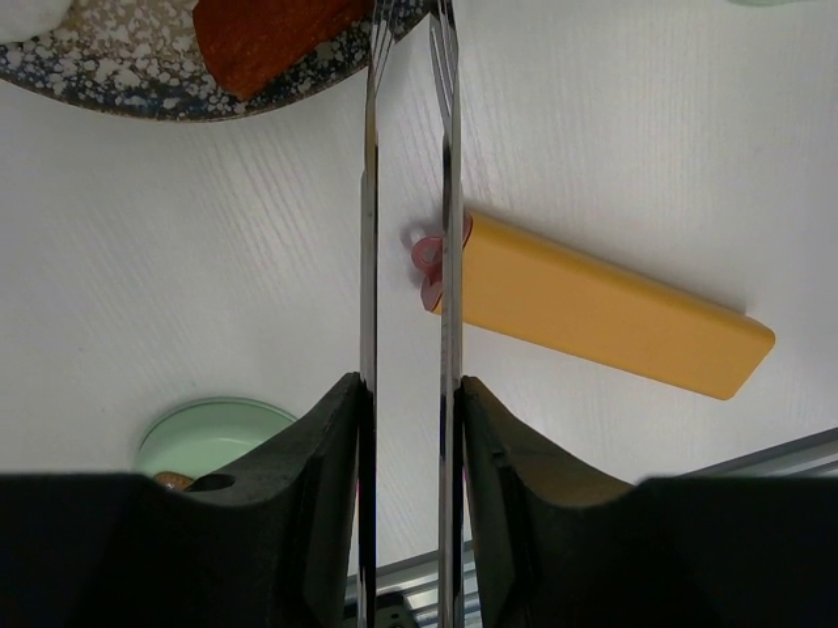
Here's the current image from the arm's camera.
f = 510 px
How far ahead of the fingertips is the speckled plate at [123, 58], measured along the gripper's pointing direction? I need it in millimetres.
The speckled plate at [123, 58]: 116 millimetres.
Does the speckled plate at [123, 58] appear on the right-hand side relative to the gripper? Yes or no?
No.
